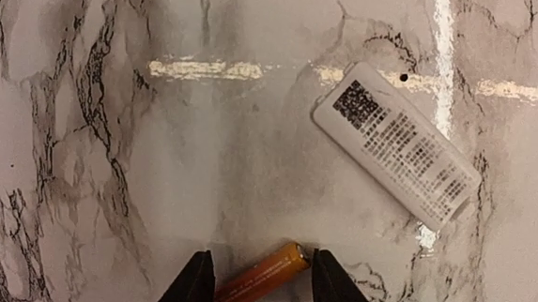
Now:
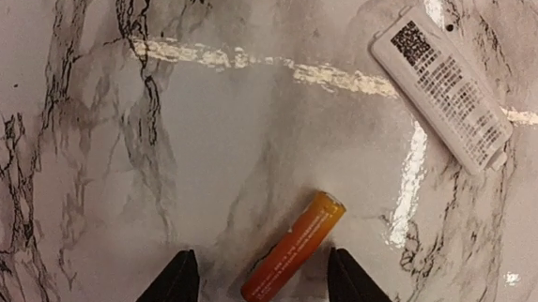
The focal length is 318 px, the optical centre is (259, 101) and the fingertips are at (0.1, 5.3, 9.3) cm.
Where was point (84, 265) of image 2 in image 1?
out of view
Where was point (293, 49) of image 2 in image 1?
[234, 126]
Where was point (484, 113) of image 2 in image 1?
[445, 167]
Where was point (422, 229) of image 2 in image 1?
[387, 279]
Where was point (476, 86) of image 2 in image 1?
[434, 141]
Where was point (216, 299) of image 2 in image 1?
out of view
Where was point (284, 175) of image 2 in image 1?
[240, 240]
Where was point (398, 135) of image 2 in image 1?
[351, 196]
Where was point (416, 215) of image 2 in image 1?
[379, 267]
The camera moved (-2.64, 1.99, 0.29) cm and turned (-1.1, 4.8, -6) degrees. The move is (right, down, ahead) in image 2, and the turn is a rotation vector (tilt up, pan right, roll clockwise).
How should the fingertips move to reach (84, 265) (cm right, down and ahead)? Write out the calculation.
In image 1: out of view, so can't triangulate
Depth ≈ 9.7 cm
Right of the camera ≈ -6.6 cm
Down from the camera ≈ 6.2 cm
Offset = (right, down, depth) − fingertips = (-6.6, 6.2, 9.7) − (0.1, 5.3, 9.3) = (-6.7, 0.9, 0.4) cm
Between the fingers? no
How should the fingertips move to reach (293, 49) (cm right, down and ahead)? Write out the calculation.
In image 1: (234, 126)
Lens distortion: small
Without the rotation = (234, 126) rotated by (1.1, -4.8, 6) degrees = (205, 116)
Parallax in x = 205 − 293 = -88 px
Pixels from centre = 205 − 259 = -54 px
Depth = (focal length × move right − pixels from centre × move ahead) / parallax = (318 × (-2.64) − (-54) × 0.29) / (-88) = (-839.52 − (-15.66)) / (-88) = -823.86 / (-88) = 9.4 cm
Right of the camera = (x − centre x) × depth / focal length = (293 − 259) × 9.4 / 318 = 1.0 cm
Down from the camera = (y − centre y) × depth / focal length = (49 − 101) × 9.4 / 318 = -1.5 cm
Offset = (right, down, depth) − fingertips = (1.0, -1.5, 9.4) − (0.1, 5.3, 9.3) = (0.9, -6.8, 0.1) cm
Between the fingers? no
